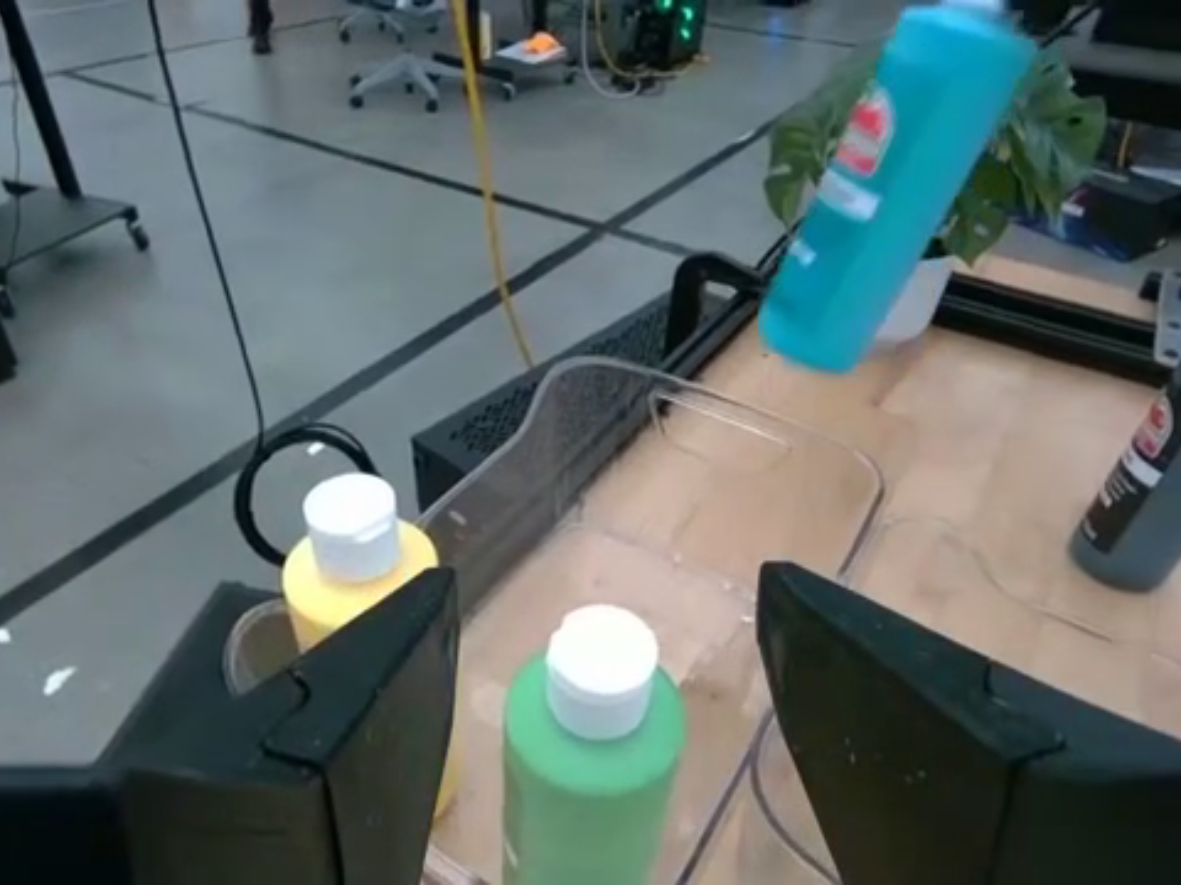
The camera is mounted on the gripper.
If the yellow bottle at x=365, y=551 were shoved to the right across the picture, would it head toward the middle or the edge? Format: JSON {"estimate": "the middle"}
If you traced a finger across the picture starting from its left side, would it hit the yellow bottle at x=365, y=551 after the green bottle at x=596, y=711? Format: JSON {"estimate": "no"}
If objects were handed over in order from the top of the image to the bottom, which of the green bottle at x=596, y=711 or the yellow bottle at x=365, y=551 would be handed over last? Format: JSON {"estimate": "the green bottle"}
